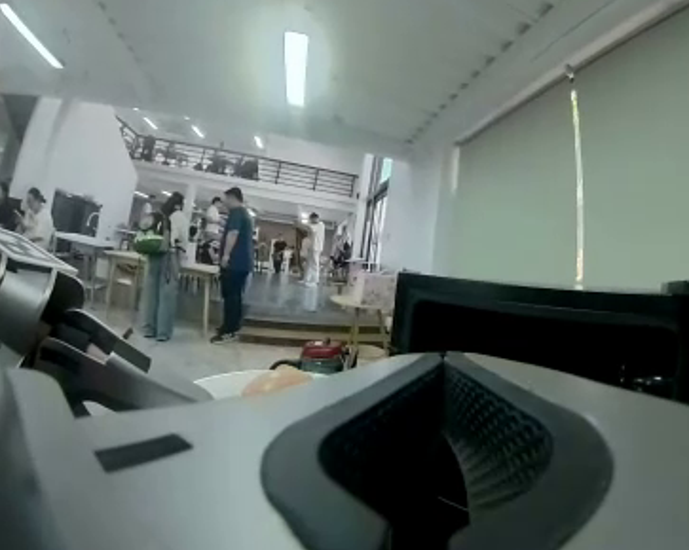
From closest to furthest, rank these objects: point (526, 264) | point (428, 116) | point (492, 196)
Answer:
point (526, 264), point (492, 196), point (428, 116)

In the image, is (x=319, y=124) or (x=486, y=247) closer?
(x=486, y=247)

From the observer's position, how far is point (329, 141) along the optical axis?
3.56 metres

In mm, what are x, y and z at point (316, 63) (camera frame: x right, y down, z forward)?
(-390, -1915, 2305)

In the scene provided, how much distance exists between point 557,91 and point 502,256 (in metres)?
1.39

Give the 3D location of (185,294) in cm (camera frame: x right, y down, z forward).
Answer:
(-177.1, 25.9, 327.6)

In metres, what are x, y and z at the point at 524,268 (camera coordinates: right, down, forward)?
(1.293, -0.006, 1.822)

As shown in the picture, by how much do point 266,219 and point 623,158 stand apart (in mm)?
4391

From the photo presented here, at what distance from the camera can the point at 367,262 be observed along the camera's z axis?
4.65 m

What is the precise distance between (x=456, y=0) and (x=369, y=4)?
632mm

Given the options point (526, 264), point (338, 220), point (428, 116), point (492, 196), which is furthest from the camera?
point (338, 220)

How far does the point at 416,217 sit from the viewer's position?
346.0cm

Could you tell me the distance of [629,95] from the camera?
32.95 inches

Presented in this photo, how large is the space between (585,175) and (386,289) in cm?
168.5

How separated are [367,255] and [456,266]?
2001 millimetres

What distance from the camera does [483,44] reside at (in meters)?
1.58

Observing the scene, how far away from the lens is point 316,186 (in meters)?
4.45

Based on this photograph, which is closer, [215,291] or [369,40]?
[369,40]

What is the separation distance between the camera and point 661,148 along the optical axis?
0.73 meters

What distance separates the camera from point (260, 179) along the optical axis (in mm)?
4322

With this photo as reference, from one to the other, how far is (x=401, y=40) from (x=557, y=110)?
1.38 meters

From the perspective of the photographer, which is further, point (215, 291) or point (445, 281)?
point (215, 291)

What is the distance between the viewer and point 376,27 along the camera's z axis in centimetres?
171.8
